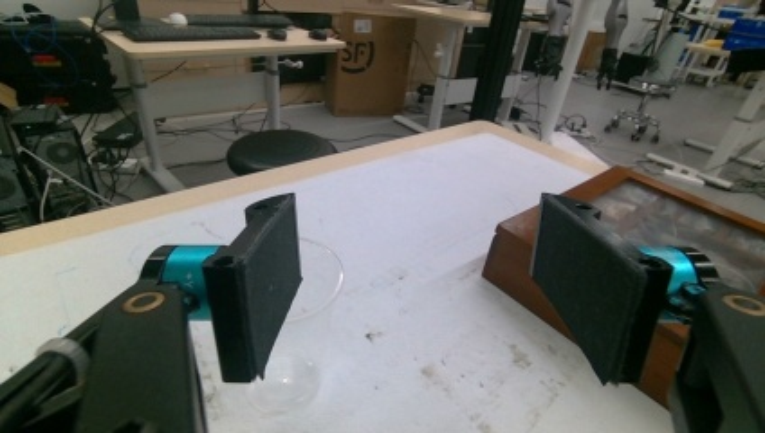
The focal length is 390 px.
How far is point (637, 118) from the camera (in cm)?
304.0
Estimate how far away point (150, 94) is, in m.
1.552
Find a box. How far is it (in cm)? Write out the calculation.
Location: (367, 69)
Edge pixels: (329, 59), (408, 71)
Size in the image = sqrt((408 - 329)^2 + (71 - 59)^2) = 80 px
Real size ≈ 53.5 cm
Depth = focal length * real size / size in the image = 390 * 53.5 / 80 = 260.8 cm
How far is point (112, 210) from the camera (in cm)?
40.6
